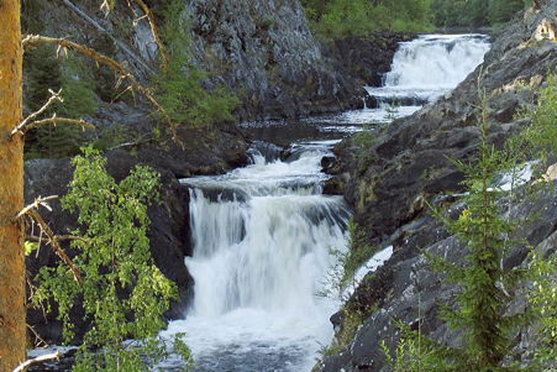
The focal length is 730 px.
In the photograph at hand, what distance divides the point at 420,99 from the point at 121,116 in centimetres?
2333

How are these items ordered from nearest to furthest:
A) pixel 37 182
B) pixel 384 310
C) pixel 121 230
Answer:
1. pixel 121 230
2. pixel 384 310
3. pixel 37 182

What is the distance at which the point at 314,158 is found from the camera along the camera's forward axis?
2797cm

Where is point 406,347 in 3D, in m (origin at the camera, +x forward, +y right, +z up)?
(11.12, 1.96, -2.46)

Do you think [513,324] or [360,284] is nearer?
[513,324]

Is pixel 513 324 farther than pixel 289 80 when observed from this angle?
No

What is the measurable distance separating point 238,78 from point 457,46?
2180cm

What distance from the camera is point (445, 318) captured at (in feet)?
24.2

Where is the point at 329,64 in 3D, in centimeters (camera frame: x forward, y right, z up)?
(4924, 345, 824)

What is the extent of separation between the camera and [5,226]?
5.24 metres

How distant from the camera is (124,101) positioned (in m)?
29.1

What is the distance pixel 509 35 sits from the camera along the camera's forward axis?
155 ft

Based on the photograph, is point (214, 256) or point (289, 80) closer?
point (214, 256)

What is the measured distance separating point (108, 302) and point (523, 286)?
569 centimetres

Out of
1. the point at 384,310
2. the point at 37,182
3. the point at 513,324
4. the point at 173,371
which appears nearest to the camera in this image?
the point at 513,324

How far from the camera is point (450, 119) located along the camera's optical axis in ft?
85.1

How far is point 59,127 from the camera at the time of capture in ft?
70.2

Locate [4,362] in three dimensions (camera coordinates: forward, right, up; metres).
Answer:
(5.26, -1.98, -1.27)

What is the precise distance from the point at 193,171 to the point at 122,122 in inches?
135

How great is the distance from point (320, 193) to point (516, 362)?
1655 cm

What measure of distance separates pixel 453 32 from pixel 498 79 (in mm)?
40391

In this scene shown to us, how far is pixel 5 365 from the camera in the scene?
5.26 meters

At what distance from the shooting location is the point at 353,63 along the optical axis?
5344 centimetres
